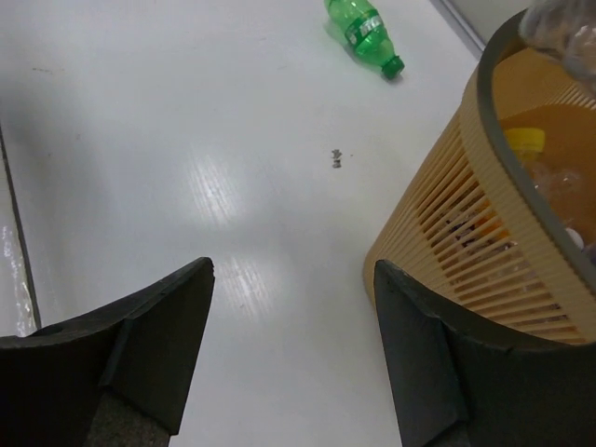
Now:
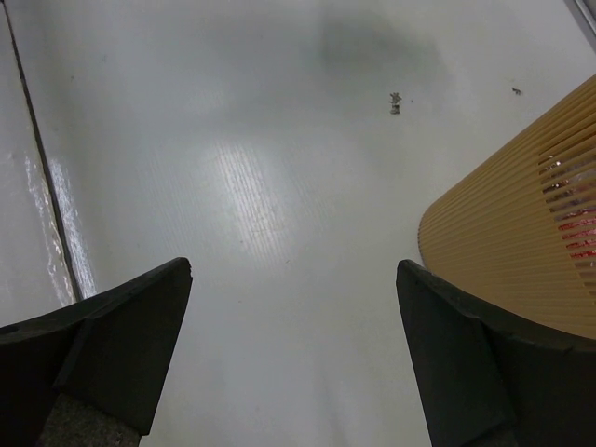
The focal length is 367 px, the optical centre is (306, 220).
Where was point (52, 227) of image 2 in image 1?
[23, 287]
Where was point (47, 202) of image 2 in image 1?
[19, 265]
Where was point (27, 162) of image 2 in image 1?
[4, 229]
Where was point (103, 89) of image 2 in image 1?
[76, 163]
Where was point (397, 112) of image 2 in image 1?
[338, 165]
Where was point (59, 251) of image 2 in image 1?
[28, 309]
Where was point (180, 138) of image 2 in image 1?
[143, 201]
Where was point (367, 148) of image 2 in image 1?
[312, 199]
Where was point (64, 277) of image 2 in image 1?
hidden
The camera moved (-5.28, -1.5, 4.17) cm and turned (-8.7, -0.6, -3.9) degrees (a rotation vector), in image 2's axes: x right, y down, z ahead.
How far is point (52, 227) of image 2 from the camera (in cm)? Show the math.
Match in image 1: (23, 287)
Lens distortion: small
Corrected for the turn = (23, 287) rotated by (8.7, 0.6, 3.9) degrees = (30, 212)
Disparity in x = 30 - 52 = -22 px
Pixels from centre = 30 - 306 = -276 px
Depth = (focal length * move right - pixels from centre * move ahead) / disparity = (367 * (-5.28) - (-276) * 4.17) / (-22) = (-1937.76 - (-1150.92)) / (-22) = -786.84 / (-22) = 35.8 cm
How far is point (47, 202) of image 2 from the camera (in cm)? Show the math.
Match in image 1: (19, 265)
Lens distortion: small
Corrected for the turn = (19, 265) rotated by (8.7, 0.6, 3.9) degrees = (26, 190)
Disparity in x = 26 - 47 = -21 px
Pixels from centre = 26 - 306 = -280 px
Depth = (focal length * move right - pixels from centre * move ahead) / disparity = (367 * (-5.28) - (-280) * 4.17) / (-21) = (-1937.76 - (-1167.6)) / (-21) = -770.16 / (-21) = 36.7 cm
